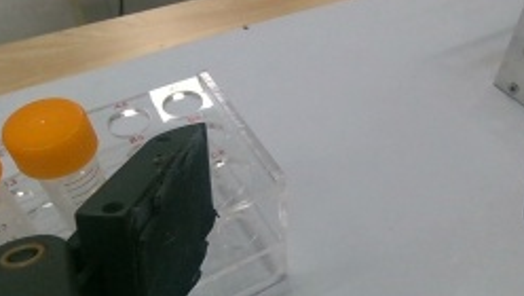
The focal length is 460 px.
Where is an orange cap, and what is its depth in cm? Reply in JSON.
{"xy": [51, 140], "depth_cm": 11.6}
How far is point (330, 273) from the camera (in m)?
0.226
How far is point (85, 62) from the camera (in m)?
0.370
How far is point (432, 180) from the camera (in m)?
0.272
